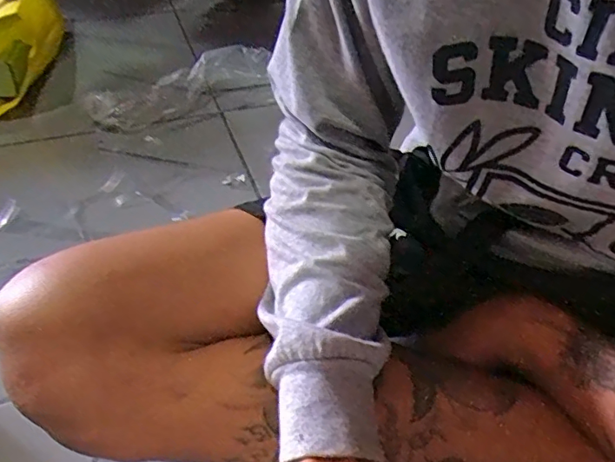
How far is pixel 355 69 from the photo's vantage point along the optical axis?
0.324m

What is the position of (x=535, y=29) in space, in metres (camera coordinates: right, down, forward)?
(0.106, -0.093, 0.245)

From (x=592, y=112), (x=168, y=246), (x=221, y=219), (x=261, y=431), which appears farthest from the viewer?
(x=221, y=219)

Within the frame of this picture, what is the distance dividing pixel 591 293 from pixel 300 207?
0.217 meters

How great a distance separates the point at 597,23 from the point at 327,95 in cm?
16.3

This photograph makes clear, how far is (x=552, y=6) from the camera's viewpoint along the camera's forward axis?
0.231 metres

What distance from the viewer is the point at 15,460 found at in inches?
15.84

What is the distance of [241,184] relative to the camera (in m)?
0.661

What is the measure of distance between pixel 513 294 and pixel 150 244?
26.4cm

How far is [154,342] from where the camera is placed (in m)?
0.318

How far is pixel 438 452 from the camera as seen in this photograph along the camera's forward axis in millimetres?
358

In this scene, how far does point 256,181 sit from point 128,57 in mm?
392

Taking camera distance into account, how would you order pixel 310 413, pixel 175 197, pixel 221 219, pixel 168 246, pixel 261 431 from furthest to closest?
pixel 175 197, pixel 221 219, pixel 168 246, pixel 261 431, pixel 310 413

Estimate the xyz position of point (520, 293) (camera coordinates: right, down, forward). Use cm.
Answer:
(15.7, 4.6, 39.0)

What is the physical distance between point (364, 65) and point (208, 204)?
347 millimetres

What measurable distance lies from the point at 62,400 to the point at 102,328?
44 millimetres

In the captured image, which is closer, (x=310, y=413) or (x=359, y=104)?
(x=310, y=413)

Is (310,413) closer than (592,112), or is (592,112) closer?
(592,112)

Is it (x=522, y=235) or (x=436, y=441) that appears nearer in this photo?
(x=436, y=441)

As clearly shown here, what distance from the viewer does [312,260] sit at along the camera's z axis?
13.13 inches

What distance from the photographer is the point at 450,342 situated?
389 millimetres

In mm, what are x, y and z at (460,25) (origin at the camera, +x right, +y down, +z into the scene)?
(73, -98, 252)

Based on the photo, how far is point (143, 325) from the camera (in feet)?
1.050
